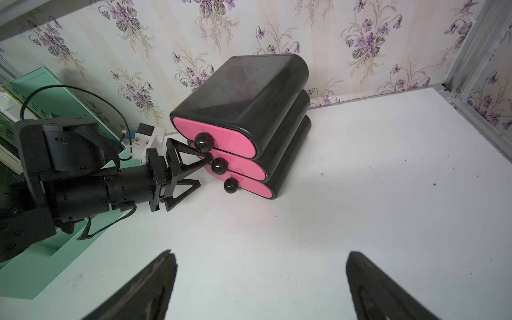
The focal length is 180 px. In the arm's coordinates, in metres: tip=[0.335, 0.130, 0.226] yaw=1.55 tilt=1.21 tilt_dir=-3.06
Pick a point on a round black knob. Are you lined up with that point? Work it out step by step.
Round black knob: pixel (203, 141)
Where the gripper would land, going straight down: (298, 306)
Error right in the picture: about -0.105 m
Error up in the picture: about 0.179 m
Picture right, in the arm's axes = (cos(yaw), sin(yaw)) = (cos(1.55), sin(1.55)) = (0.021, 1.000)
Picture up, in the arm's axes = (-sin(yaw), cos(yaw)) = (-1.000, 0.021)
Move = error right * picture right + error up * picture up = -0.105 * (0.021, 1.000) + 0.179 * (-1.000, 0.021) = (-0.181, -0.101) m
New position = tip + move = (0.335, 0.130) + (-0.181, -0.101) = (0.154, 0.029) m
Length of the move = sqrt((-0.181)^2 + (-0.101)^2) = 0.207 m
Lined up (within 0.02 m)? 0.207 >= 0.02, so no
